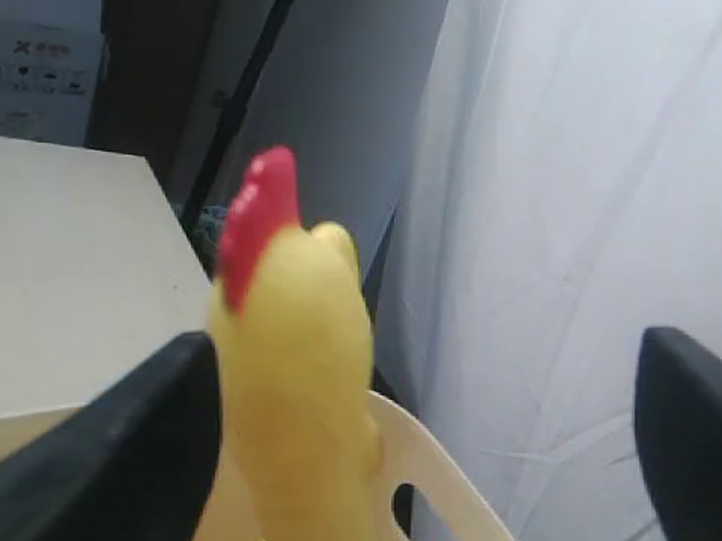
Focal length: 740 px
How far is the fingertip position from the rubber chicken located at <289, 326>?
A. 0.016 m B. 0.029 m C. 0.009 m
B
